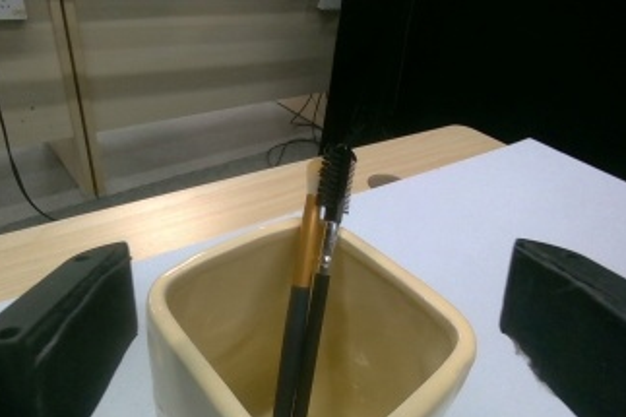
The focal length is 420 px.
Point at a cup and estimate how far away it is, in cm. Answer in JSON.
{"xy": [396, 357], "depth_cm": 15.9}
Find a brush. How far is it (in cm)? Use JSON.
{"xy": [338, 158], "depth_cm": 15.4}
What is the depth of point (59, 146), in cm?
143.3
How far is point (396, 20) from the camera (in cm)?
126.2
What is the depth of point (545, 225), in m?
0.39
